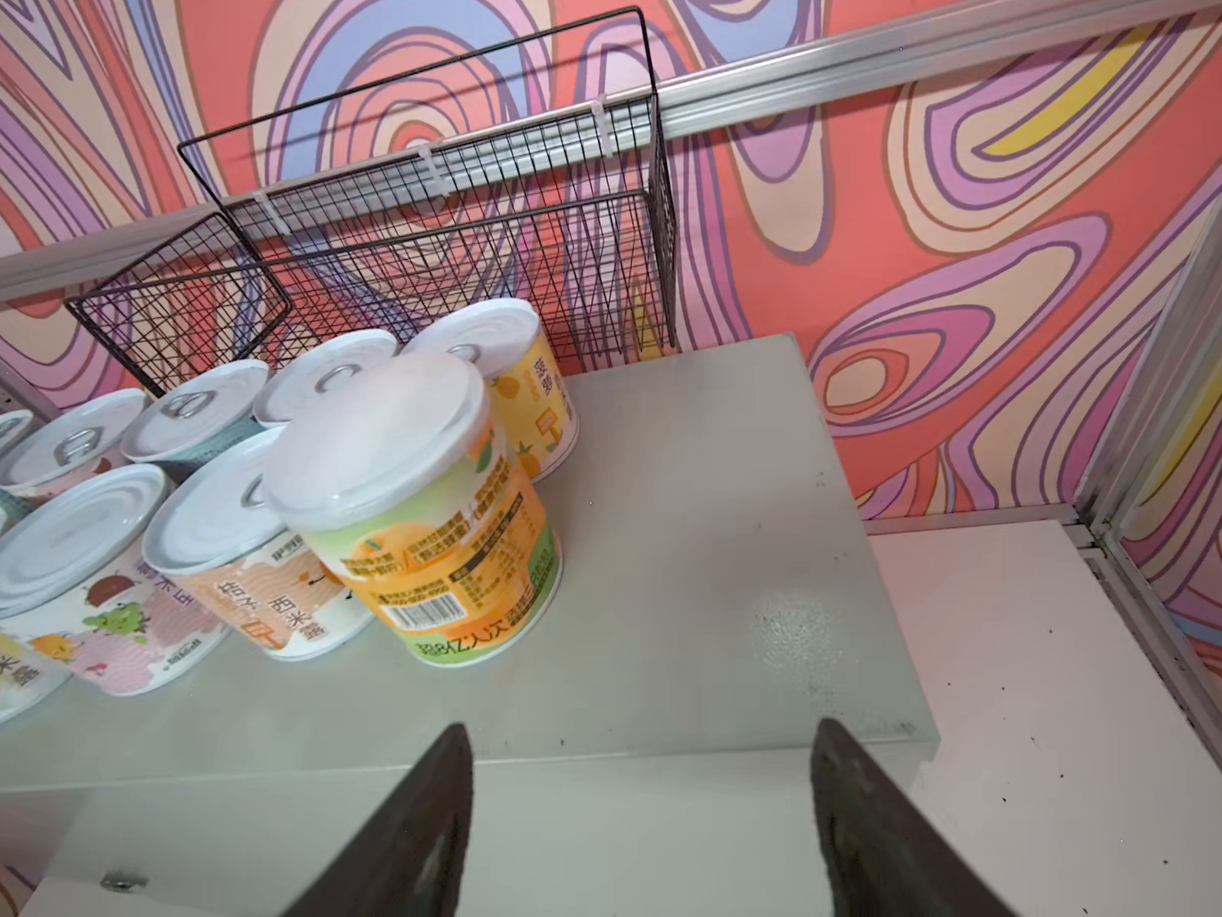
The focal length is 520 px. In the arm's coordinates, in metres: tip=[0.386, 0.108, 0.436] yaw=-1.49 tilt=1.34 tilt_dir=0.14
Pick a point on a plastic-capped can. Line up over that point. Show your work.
Plastic-capped can: at (220, 544)
Going straight down, the gripper lands at: (687, 863)
Gap right in the picture ≈ -0.155 m
Gap up in the picture ≈ 0.087 m
Picture right, in the arm's axes = (cos(yaw), sin(yaw)) = (cos(-1.49), sin(-1.49)) = (0.081, -0.997)
Picture up, in the arm's axes = (-sin(yaw), cos(yaw)) = (0.997, 0.081)
Move = gap right × picture right + gap up × picture up = -0.155 × (0.081, -0.997) + 0.087 × (0.997, 0.081) = (0.074, 0.162) m
Target = tip + move = (0.386, 0.108) + (0.074, 0.162) = (0.460, 0.270) m
Length of the move = √(0.074² + 0.162²) = 0.178 m
Lined up already (within 0.02 m)? 0.178 ≥ 0.02, so no
